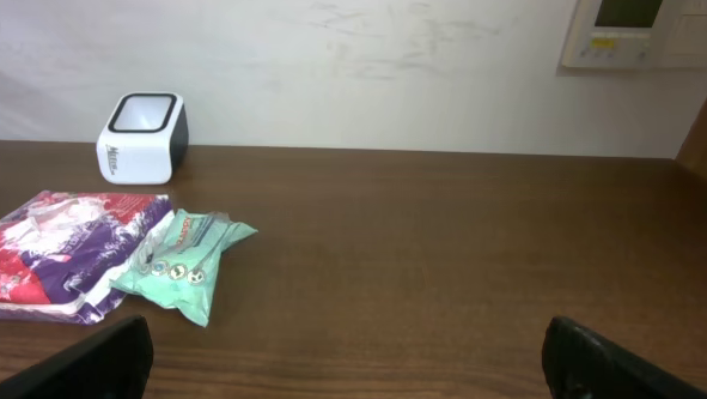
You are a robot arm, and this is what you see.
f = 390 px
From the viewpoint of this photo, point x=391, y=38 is 21 inches away.
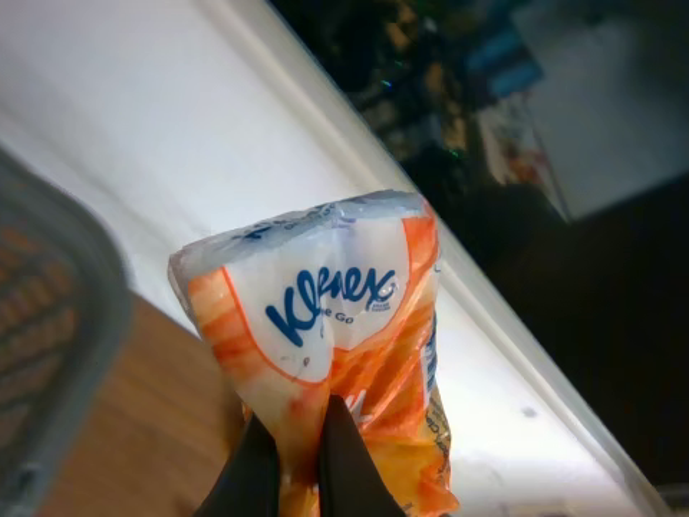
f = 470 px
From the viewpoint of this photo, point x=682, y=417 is 52 inches away.
